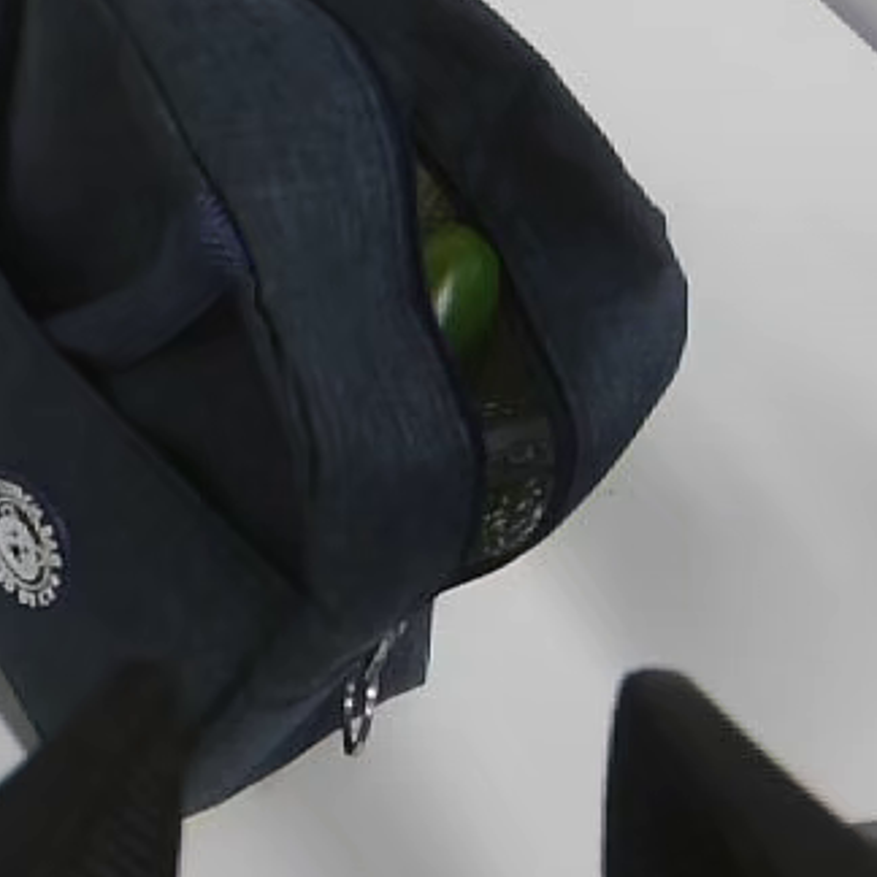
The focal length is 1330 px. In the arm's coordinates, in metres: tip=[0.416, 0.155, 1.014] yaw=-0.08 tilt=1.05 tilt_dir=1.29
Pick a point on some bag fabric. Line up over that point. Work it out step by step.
Bag fabric: pixel (161, 139)
Where the gripper would land: below the image
Gap right in the image ≈ -0.021 m
Gap up in the image ≈ 0.159 m
Image right, in the arm's axes = (cos(yaw), sin(yaw)) = (cos(-0.08), sin(-0.08)) = (0.997, -0.080)
Image up, in the arm's axes = (-sin(yaw), cos(yaw)) = (0.080, 0.997)
Move = gap right · image right + gap up · image up = -0.021 · (0.997, -0.080) + 0.159 · (0.080, 0.997) = (-0.008, 0.160) m
Target = tip + move = (0.416, 0.155) + (-0.008, 0.160) = (0.408, 0.315) m
Distance to move = √((-0.008)² + 0.160²) = 0.160 m
Lined up before the move (within 0.02 m)? 0.160 ≥ 0.02, so no
